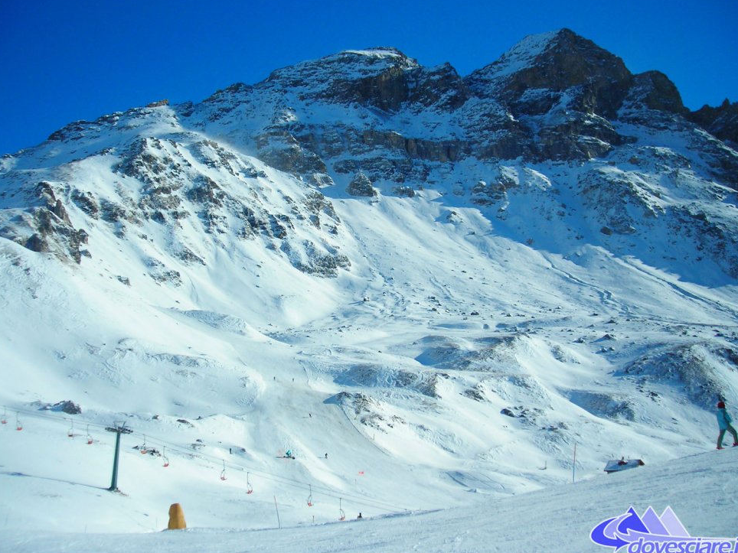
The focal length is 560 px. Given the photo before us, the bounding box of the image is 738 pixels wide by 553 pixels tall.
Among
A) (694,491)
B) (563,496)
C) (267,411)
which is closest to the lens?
(694,491)

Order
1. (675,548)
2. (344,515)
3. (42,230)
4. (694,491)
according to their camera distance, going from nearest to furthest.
(675,548), (694,491), (344,515), (42,230)

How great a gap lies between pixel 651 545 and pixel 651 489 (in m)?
2.90

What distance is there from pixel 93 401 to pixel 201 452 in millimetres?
9507

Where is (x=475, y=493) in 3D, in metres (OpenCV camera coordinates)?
(5.79, 11.87, 30.73)

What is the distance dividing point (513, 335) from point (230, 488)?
41.5 metres

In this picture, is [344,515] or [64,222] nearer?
[344,515]

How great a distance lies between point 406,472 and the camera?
32534 millimetres

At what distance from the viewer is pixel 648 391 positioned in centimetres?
5169

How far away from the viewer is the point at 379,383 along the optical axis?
45.7 metres

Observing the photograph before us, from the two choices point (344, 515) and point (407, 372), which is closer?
point (344, 515)

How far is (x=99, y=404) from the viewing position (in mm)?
34028

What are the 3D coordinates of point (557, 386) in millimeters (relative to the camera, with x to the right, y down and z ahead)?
(17912, 10470, 53416)

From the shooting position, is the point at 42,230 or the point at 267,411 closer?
the point at 267,411

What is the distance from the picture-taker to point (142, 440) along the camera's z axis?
2949 centimetres

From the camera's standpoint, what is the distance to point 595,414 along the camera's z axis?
47883 mm

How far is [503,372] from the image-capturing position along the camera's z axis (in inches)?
2031

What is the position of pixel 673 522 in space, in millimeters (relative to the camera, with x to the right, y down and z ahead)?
(4395, 3550, 8128)

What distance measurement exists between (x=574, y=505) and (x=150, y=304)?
5327 cm

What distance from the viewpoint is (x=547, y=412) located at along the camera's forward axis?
149 ft

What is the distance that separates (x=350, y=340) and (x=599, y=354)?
27.5 meters

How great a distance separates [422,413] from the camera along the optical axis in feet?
136

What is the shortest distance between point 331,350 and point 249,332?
838 centimetres
